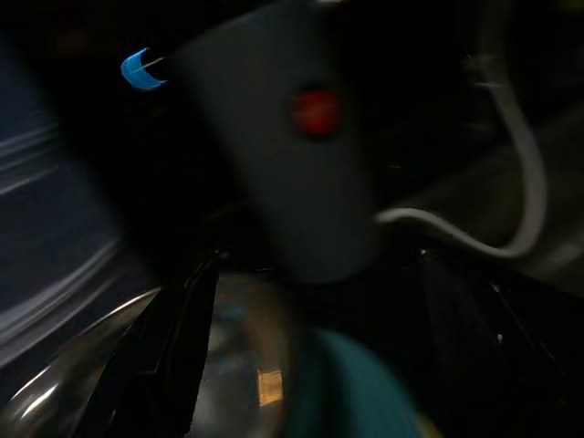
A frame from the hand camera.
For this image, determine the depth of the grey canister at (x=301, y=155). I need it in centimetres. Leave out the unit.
31.5
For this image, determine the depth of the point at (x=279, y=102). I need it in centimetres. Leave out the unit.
29.8
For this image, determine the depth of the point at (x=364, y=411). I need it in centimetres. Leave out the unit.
18.0
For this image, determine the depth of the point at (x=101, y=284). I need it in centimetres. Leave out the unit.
29.8
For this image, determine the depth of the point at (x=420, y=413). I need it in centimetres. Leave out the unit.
17.7
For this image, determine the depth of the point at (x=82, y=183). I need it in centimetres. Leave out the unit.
30.9
